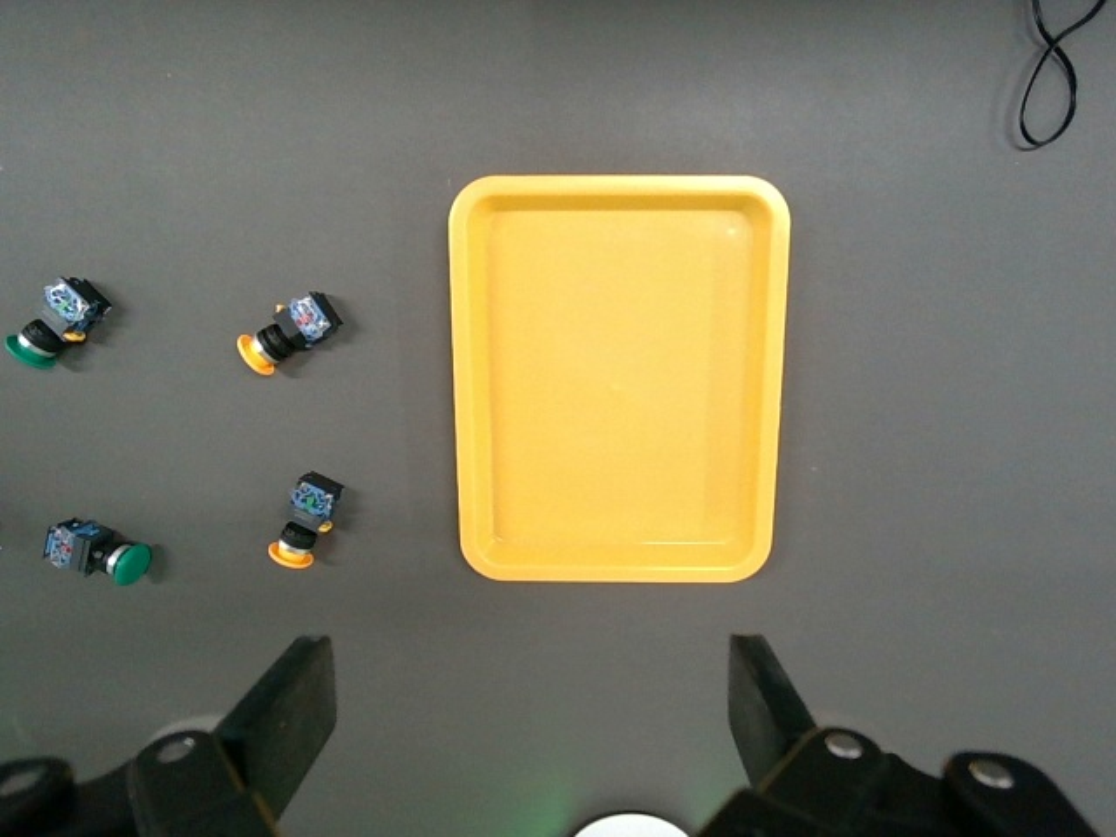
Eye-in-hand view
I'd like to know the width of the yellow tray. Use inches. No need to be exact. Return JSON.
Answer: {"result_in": 11}
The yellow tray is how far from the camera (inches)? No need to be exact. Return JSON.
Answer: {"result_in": 23}
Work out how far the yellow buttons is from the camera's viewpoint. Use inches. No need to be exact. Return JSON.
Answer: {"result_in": 22}
